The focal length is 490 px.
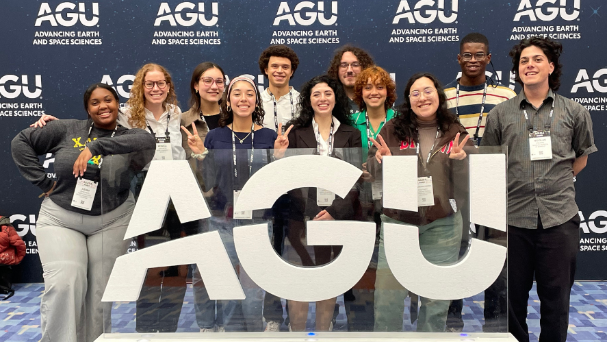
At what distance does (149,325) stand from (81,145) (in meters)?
1.10

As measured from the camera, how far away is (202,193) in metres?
1.95

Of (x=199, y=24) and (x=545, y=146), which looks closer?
(x=545, y=146)

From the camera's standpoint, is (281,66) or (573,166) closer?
(573,166)

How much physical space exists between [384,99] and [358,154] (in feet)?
3.41

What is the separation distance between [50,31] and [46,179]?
2.03 m

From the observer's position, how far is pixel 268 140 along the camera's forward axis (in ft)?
8.64

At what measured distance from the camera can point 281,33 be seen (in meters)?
4.14

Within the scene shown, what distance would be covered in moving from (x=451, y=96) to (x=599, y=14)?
6.06ft

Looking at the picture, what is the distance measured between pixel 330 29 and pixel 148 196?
8.71 feet

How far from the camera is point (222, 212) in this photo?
6.44 ft

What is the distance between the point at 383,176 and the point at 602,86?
3.13 metres

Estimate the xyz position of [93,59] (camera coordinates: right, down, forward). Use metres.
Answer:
(-1.78, -0.94, 4.14)

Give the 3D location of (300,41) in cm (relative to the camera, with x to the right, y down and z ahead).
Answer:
(-3, -110, 414)

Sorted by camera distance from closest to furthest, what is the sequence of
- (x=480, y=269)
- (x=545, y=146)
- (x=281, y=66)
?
(x=480, y=269), (x=545, y=146), (x=281, y=66)

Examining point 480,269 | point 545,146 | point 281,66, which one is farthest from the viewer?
point 281,66

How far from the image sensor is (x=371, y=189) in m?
1.95

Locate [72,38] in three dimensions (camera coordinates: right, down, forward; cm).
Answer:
(-195, -111, 412)

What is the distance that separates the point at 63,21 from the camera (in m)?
4.10

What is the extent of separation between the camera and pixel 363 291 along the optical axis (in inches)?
78.4

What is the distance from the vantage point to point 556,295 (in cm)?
249

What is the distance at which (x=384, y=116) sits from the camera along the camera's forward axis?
2937mm

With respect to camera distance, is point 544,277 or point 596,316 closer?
point 544,277
